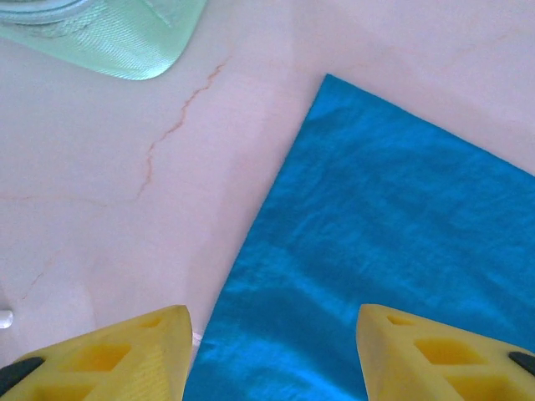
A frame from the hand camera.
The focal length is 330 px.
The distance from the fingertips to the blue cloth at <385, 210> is 12.0 cm.
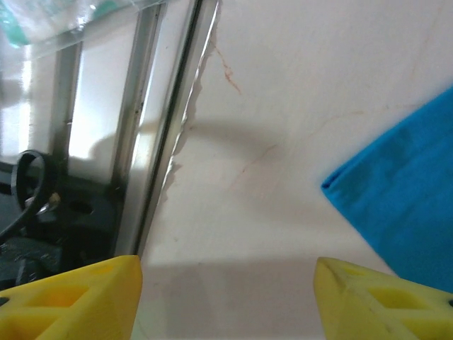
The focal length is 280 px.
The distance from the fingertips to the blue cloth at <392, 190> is 10.3 cm.
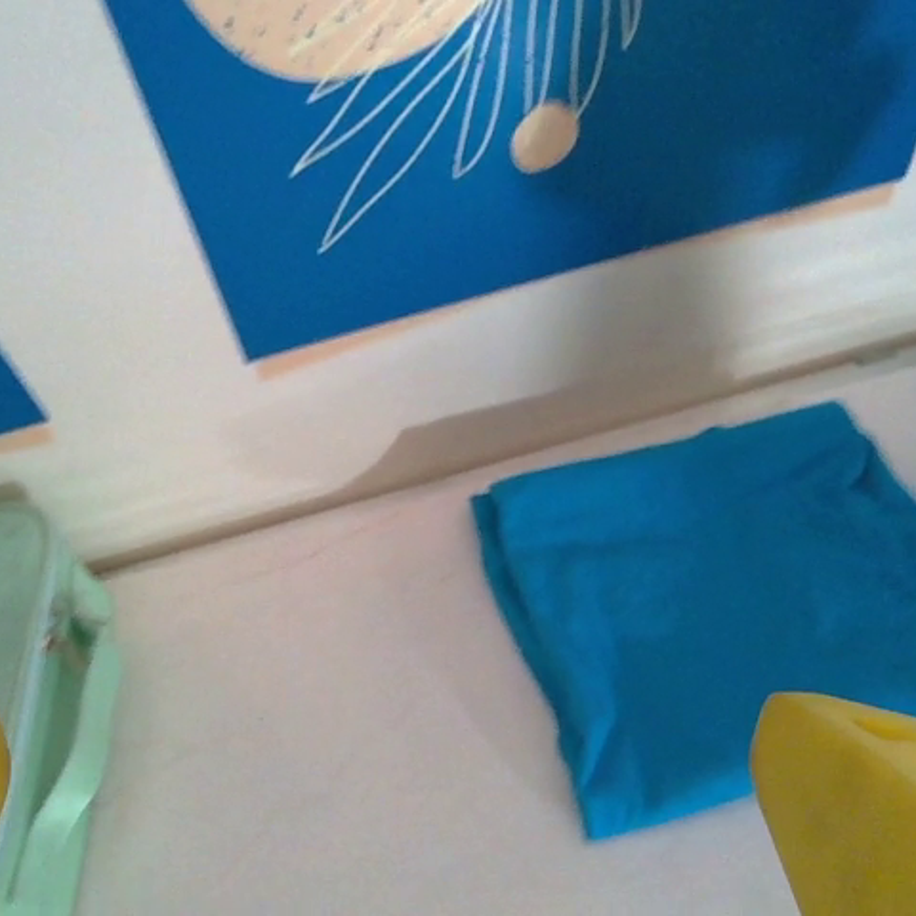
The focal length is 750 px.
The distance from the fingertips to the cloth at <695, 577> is 37.2 cm.
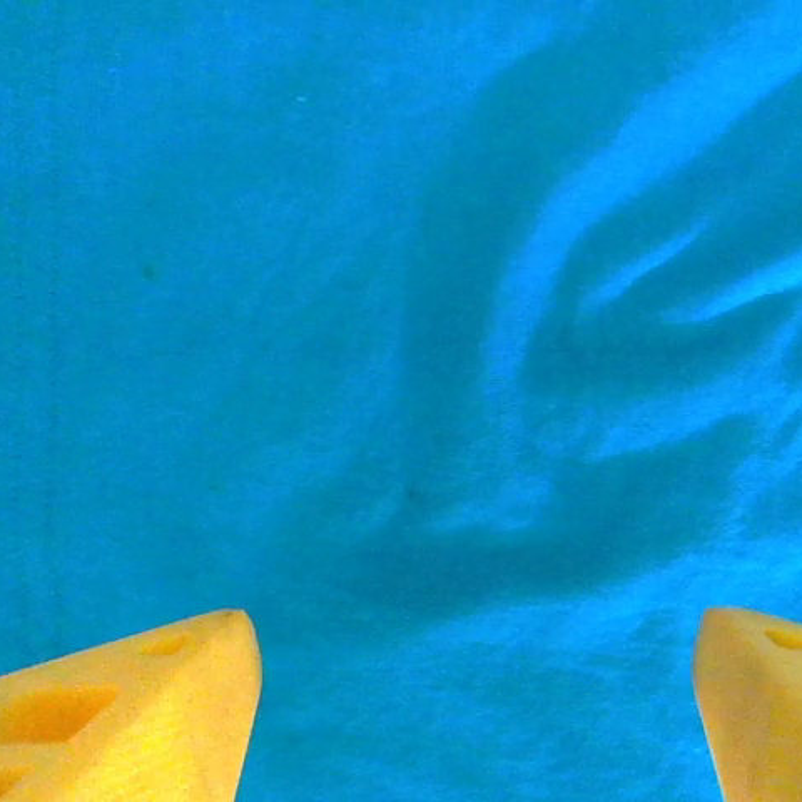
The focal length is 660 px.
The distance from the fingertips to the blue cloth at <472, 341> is 6.4 cm.
